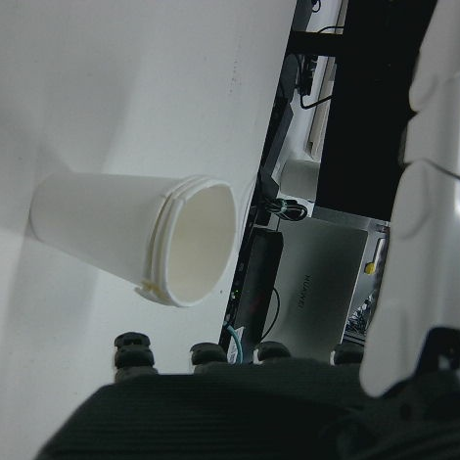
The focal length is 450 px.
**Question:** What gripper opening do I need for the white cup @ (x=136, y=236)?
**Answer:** 0.062 metres.

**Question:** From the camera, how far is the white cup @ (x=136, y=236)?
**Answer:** 0.240 metres.

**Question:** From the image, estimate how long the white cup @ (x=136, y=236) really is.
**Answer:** 0.136 metres.

